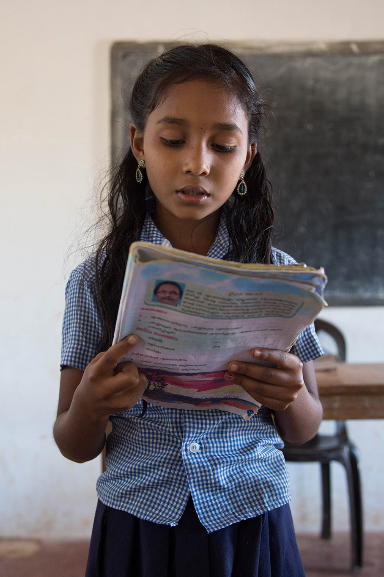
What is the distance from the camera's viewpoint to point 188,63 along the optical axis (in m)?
0.84

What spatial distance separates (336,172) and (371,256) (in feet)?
1.47

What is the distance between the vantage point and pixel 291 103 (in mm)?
2469

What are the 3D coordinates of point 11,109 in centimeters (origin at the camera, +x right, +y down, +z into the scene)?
(-86, -85, 240)

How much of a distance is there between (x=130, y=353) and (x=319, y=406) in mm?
423

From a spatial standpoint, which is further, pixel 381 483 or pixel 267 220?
pixel 381 483

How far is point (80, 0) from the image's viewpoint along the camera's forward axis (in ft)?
7.91

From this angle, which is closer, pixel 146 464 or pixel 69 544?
pixel 146 464

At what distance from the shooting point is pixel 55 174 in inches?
95.5

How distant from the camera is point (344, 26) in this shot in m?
2.46

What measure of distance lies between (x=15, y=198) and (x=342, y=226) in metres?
1.60

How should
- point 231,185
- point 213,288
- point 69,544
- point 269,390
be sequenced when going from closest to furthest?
point 213,288 < point 269,390 < point 231,185 < point 69,544

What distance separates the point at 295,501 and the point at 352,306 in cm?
101

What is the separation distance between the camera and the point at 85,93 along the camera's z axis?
2426 millimetres

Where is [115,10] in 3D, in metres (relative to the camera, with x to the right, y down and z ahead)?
(-0.37, -1.33, 2.42)

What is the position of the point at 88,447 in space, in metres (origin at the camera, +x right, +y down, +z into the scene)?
(-0.17, 0.25, 0.80)

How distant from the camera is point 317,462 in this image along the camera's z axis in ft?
7.93

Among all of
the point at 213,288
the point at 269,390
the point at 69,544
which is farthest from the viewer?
the point at 69,544

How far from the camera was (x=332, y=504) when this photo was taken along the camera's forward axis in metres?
2.51

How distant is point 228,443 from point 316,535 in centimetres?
200

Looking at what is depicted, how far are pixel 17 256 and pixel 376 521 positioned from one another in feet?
7.21

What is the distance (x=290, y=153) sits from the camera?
8.14ft

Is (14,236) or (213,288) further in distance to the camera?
(14,236)
